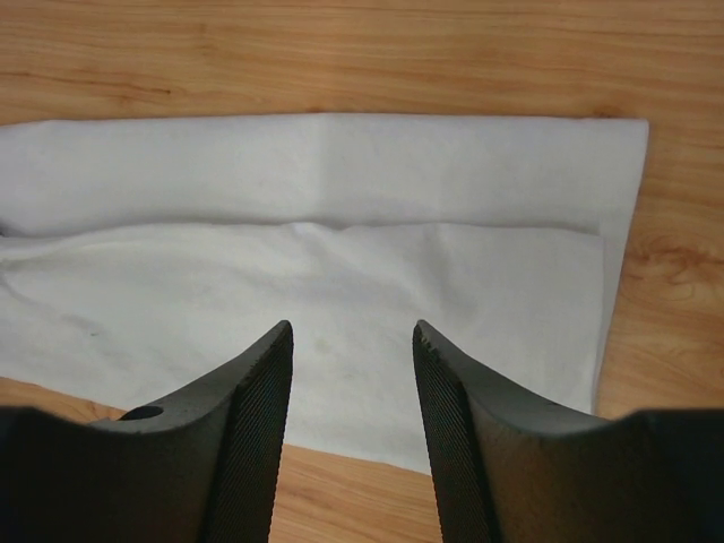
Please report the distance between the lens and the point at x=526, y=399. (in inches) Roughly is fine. 3 in or so.
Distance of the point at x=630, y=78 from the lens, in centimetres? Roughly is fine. About 20 cm.
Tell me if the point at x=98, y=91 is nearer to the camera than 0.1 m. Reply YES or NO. NO
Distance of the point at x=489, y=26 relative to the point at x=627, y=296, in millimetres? Estimated: 147 mm.
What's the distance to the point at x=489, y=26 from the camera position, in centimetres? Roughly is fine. That's 21 cm.
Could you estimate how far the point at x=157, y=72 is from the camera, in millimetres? The point at x=157, y=72 sits about 274 mm away.
